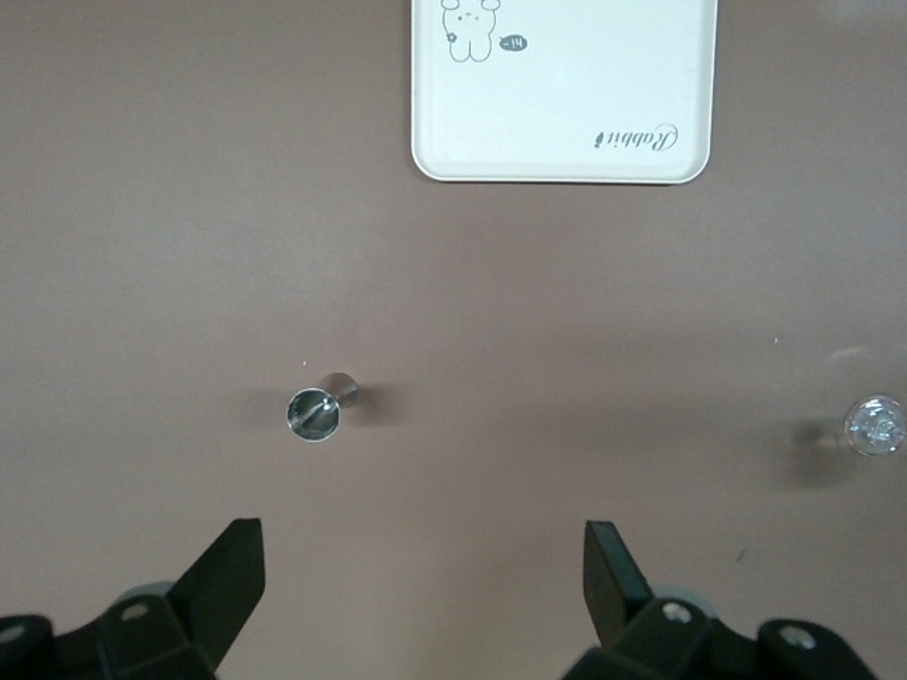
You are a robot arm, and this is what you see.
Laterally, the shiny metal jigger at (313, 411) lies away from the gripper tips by 4.7 in to the left.
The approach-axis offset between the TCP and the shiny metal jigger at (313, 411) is 12.7 in.
